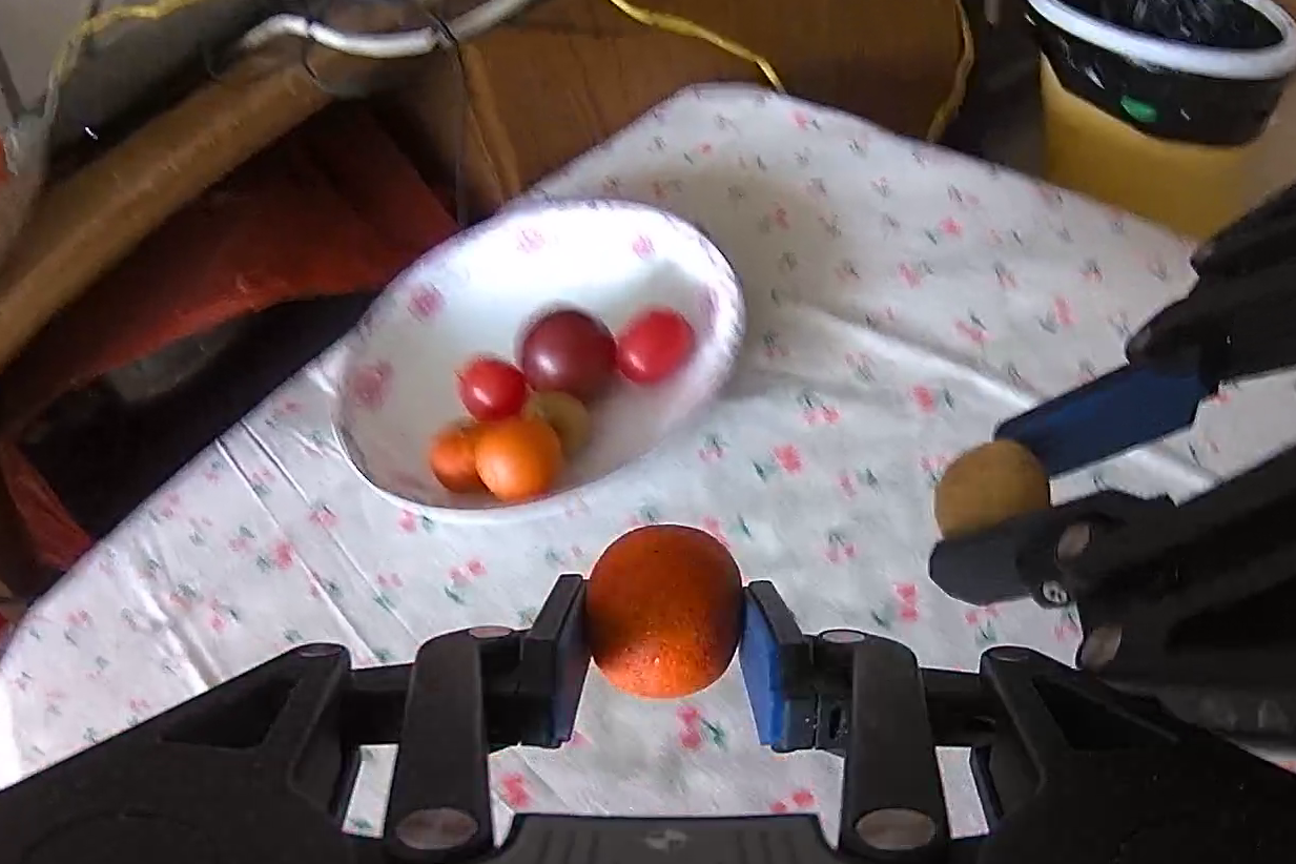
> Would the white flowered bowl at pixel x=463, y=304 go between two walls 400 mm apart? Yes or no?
yes
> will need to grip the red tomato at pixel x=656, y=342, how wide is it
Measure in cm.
roughly 3.3 cm
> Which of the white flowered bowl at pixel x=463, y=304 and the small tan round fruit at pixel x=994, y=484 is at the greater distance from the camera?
The white flowered bowl is further away.
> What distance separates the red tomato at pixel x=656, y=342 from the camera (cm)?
Approximately 30.3 cm.
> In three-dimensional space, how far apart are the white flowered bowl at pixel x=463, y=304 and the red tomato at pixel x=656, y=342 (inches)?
Close to 4.6 in.
